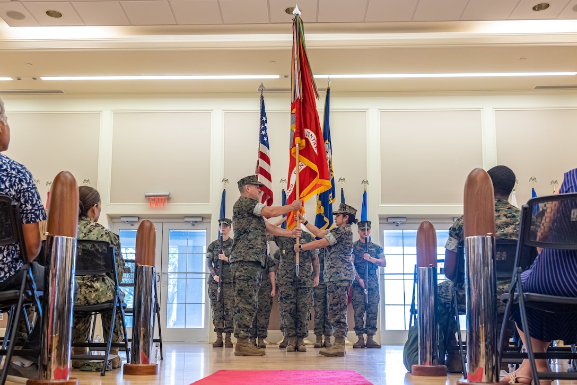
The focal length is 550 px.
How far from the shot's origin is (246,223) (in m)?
5.40

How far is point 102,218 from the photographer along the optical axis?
28.9 feet

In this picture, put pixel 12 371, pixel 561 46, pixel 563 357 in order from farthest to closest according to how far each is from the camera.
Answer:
pixel 561 46, pixel 12 371, pixel 563 357

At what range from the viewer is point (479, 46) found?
724cm

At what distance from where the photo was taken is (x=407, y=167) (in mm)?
8820

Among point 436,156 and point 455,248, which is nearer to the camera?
point 455,248

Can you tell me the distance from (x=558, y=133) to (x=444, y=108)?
6.10ft

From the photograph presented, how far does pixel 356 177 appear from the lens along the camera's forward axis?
8.80m

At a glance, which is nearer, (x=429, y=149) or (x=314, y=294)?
(x=314, y=294)

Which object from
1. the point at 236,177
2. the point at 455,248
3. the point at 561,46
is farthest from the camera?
the point at 236,177

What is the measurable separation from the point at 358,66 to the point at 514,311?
20.1 feet

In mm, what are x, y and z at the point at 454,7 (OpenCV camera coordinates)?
(2020, -2252, 6672)

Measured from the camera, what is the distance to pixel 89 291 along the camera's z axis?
3805 mm

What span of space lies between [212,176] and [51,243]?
6.76 meters

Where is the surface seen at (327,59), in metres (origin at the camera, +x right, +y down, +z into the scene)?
(0.55, -1.86, 7.70)

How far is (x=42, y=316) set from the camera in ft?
6.76

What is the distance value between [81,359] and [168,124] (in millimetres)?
5641

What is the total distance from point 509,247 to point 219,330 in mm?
5138

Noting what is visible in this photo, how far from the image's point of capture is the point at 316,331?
23.0 feet

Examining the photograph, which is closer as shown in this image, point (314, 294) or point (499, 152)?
point (314, 294)

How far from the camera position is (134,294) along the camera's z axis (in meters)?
3.45

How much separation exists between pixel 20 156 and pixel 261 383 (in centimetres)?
770

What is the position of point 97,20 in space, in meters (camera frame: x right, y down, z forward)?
(-2.45, -2.20, 7.04)
